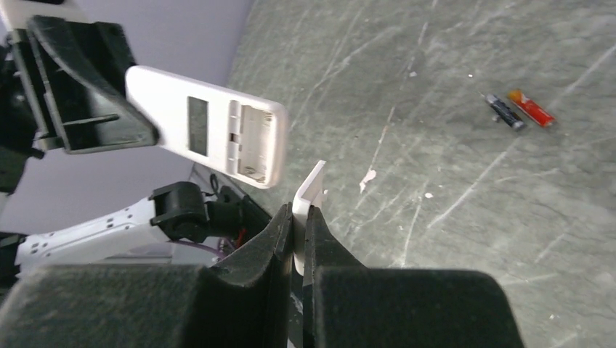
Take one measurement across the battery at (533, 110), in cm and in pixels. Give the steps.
True size ~ 4.2 cm
Endpoints: (510, 92), (550, 125)
Size in the image = sqrt((550 - 510)**2 + (125 - 92)**2) = 52 px
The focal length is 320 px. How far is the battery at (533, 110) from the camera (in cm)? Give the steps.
Depth = focal length * true size / size in the image = 320 * 4.2 / 52 = 25.8 cm
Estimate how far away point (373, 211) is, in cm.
36.9
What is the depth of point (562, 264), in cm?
23.3
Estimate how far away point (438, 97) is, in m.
0.333
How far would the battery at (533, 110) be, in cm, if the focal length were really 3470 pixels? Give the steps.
Depth = focal length * true size / size in the image = 3470 * 4.2 / 52 = 280.3 cm
